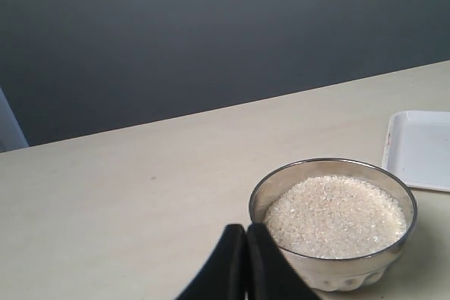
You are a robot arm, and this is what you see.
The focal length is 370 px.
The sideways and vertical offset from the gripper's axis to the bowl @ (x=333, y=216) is 9.0 centimetres right and 11.6 centimetres down.
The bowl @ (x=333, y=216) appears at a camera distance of 36.8 centimetres.
